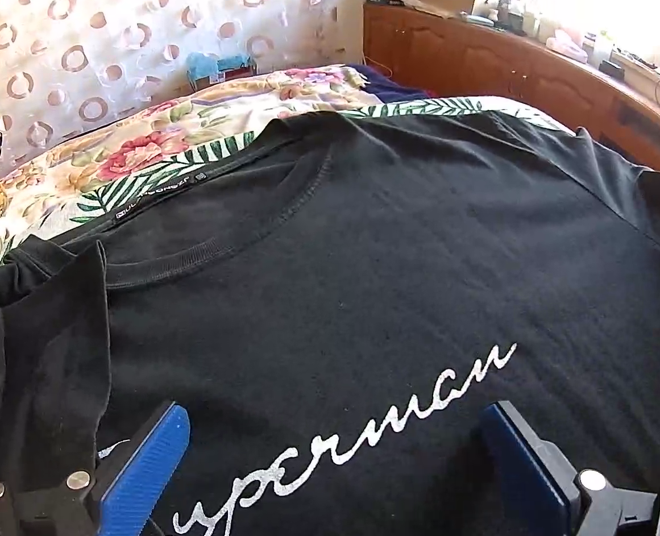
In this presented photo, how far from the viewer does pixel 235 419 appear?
4.07 inches

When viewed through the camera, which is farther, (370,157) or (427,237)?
(370,157)

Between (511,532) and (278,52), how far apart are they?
1.995 m

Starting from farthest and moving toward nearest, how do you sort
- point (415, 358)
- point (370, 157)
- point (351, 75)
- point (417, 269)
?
1. point (351, 75)
2. point (370, 157)
3. point (417, 269)
4. point (415, 358)

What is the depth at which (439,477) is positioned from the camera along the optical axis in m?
0.090

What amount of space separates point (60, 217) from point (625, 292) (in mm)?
352

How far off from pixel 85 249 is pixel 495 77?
150.8 cm

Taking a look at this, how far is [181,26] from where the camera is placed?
51.73 inches

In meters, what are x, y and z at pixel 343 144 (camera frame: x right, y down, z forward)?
(0.008, -0.076, 0.205)

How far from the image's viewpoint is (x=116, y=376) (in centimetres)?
11.1

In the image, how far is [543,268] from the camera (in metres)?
0.148

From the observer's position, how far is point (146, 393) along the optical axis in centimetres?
10.8

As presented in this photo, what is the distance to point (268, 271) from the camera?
0.146m

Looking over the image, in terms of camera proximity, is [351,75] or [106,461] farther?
[351,75]

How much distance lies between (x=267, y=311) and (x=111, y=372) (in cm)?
6.7

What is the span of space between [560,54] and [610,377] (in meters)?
1.390

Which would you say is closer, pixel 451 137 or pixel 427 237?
pixel 427 237

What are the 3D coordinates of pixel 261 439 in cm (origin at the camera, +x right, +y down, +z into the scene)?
(-2.2, 5.3, 9.9)

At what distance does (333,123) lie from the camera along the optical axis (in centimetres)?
21.5

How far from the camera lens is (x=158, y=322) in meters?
0.128

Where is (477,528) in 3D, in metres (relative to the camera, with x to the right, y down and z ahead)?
(0.046, 0.078, 0.078)

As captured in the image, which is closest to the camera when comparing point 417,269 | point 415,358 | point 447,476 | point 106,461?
point 106,461

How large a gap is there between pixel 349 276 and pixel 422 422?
2.58 inches
